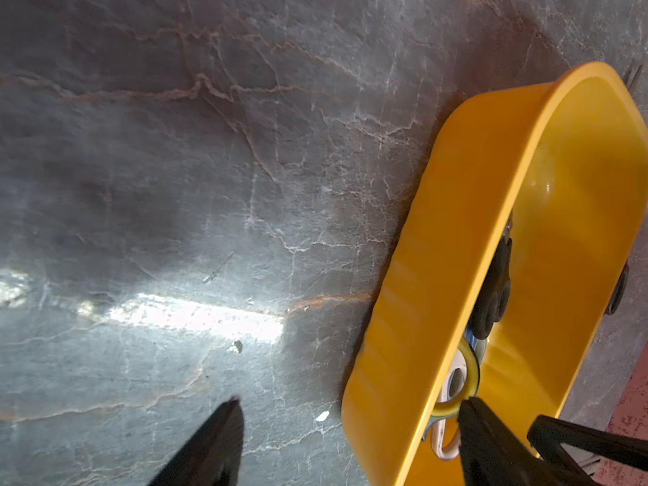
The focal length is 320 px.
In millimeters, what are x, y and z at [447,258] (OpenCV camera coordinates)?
(55, 6, 140)

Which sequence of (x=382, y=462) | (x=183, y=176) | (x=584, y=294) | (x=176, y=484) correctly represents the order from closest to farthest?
(x=176, y=484) < (x=183, y=176) < (x=382, y=462) < (x=584, y=294)

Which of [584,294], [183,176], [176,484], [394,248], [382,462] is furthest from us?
[584,294]

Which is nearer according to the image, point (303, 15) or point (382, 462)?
point (303, 15)

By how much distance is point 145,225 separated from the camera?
0.127 meters

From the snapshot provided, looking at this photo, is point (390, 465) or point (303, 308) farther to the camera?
point (303, 308)

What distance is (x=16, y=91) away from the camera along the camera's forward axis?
10.1cm

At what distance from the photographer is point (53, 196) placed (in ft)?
0.369

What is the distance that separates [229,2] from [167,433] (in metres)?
0.172

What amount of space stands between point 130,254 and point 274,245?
5.6 cm

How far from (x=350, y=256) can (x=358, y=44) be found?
9.7cm

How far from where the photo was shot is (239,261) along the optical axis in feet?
0.486

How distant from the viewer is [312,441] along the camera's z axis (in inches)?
8.04

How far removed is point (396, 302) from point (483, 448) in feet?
0.293

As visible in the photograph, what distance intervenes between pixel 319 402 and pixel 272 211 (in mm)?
116

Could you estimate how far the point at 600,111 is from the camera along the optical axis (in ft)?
0.529

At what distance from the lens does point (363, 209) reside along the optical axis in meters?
0.172

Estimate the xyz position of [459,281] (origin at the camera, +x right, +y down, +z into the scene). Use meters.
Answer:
(0.057, 0.015, 0.131)

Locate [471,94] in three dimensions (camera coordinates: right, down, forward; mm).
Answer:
(88, -84, 183)

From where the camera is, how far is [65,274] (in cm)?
12.1

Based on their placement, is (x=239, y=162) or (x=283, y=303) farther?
(x=283, y=303)

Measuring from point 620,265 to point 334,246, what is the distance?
0.200m

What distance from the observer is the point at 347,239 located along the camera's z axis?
0.565 ft
